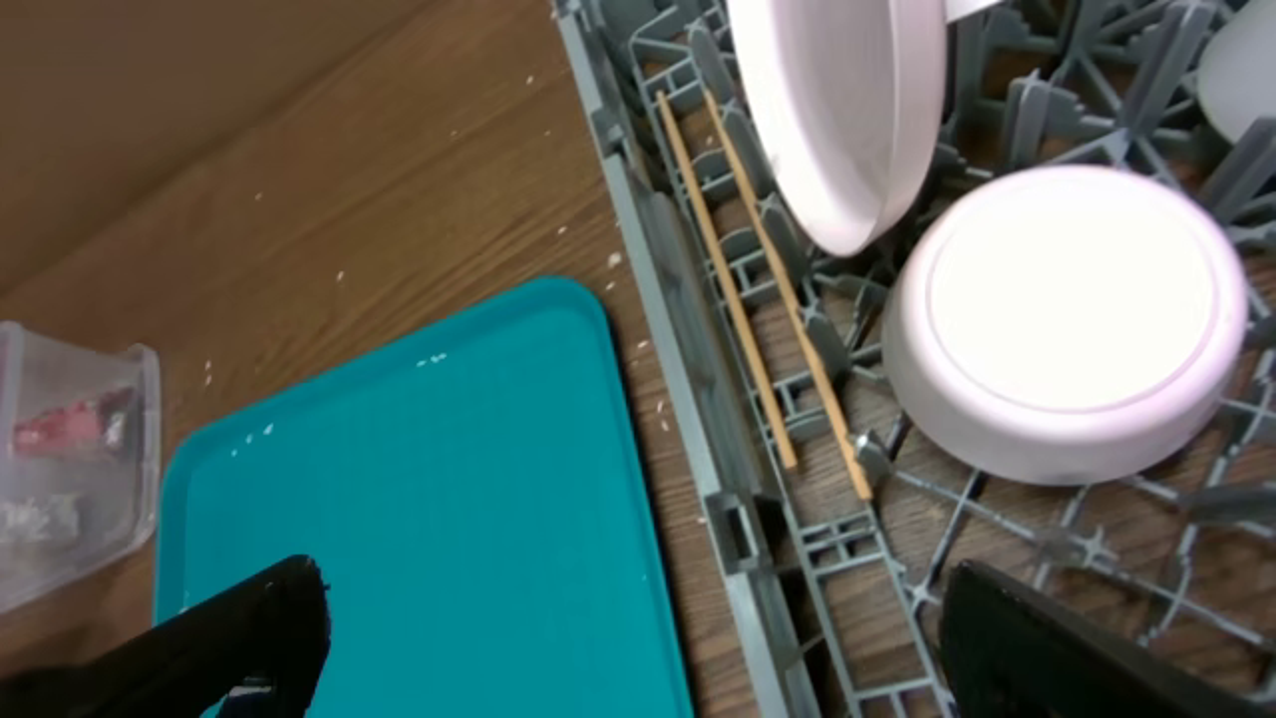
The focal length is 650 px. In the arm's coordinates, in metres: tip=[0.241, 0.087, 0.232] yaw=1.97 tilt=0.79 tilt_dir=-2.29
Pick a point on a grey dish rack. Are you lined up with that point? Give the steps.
Grey dish rack: pixel (1131, 547)
Spot straight below the gripper: (833, 551)
Offset right in the picture ≈ 0.115 m
Offset up in the picture ≈ 0.002 m
Picture right, in the arm's axes = (cos(yaw), sin(yaw)) = (cos(1.97), sin(1.97)) = (-0.389, 0.921)
Picture up, in the arm's axes = (-sin(yaw), cos(yaw)) = (-0.921, -0.389)
Move = offset right * picture right + offset up * picture up = 0.115 * (-0.389, 0.921) + 0.002 * (-0.921, -0.389) = (-0.047, 0.105) m
Goal = tip + move = (0.241, 0.087) + (-0.047, 0.105) = (0.194, 0.192) m
Distance to move = sqrt((-0.047)^2 + 0.105^2) = 0.115 m
Lined up (within 0.02 m)? 0.115 >= 0.02, so no
